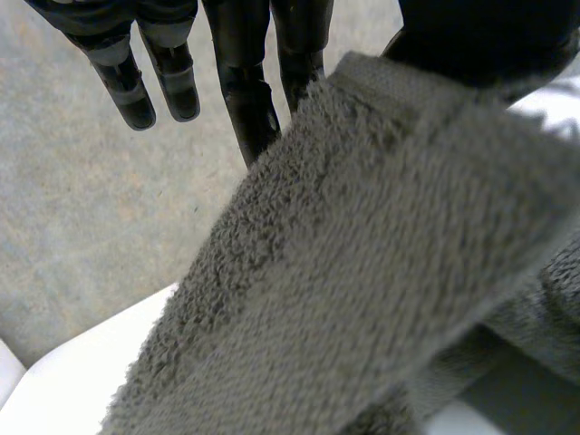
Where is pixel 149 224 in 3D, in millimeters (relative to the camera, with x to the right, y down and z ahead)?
(-244, 6, 610)

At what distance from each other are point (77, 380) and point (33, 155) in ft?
1.110

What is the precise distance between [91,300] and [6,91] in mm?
343

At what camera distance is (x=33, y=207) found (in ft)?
1.799

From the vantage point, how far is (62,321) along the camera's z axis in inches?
23.16

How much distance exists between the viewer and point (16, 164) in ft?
1.746

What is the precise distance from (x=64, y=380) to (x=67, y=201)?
0.872 ft

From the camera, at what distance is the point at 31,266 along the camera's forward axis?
1.839 ft

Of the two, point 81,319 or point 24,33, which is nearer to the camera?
point 24,33

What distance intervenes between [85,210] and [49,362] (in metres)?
0.243

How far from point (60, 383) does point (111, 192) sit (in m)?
0.289

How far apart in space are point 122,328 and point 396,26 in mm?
750

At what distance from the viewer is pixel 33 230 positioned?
1.816ft

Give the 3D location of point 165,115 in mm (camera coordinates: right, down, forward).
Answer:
(-209, -175, 589)

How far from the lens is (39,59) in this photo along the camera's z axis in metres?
0.521

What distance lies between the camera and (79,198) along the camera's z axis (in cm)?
56.8

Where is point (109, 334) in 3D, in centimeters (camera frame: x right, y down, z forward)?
(-28.8, 18.2, 56.1)

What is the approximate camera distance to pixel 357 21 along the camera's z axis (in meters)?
0.677

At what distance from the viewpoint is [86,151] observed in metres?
0.561
